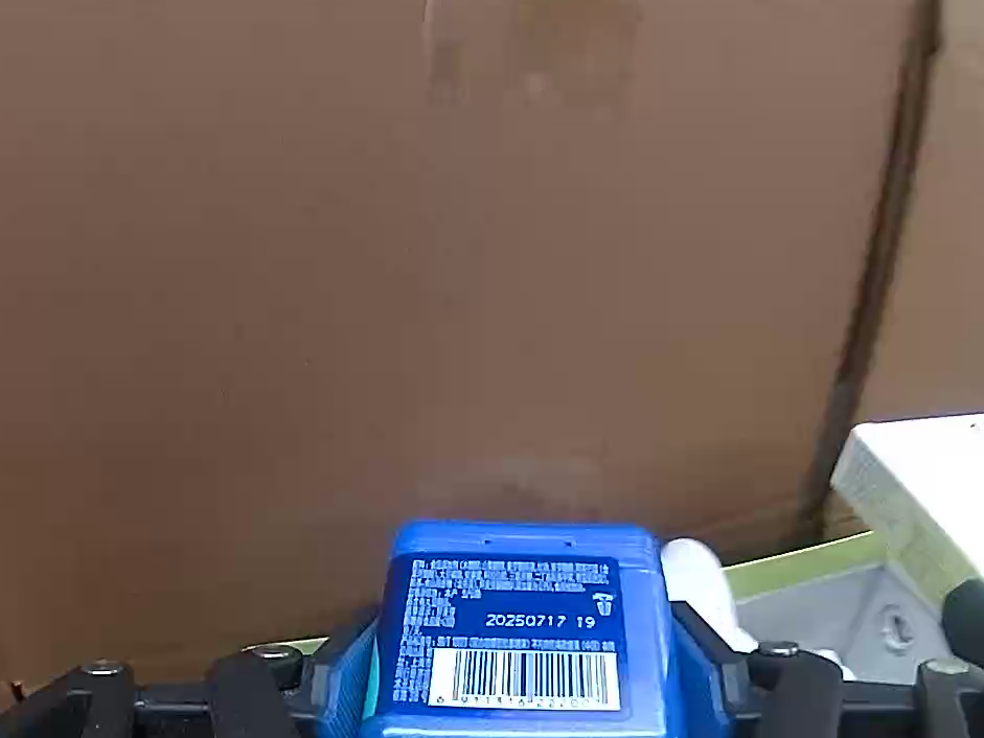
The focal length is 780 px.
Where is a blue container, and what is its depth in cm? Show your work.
Position in the image: (521, 690)
Opposite edges: (375, 674), (678, 681)
Size in pixels = √((678 - 375)² + (681 - 674)²) = 303 px
Real size ≈ 4.5 cm
Depth = focal length · real size / size in pixels = 780 · 4.5 / 303 = 11.6 cm
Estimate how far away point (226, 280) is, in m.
0.185
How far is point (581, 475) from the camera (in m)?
0.268
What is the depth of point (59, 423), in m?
0.178
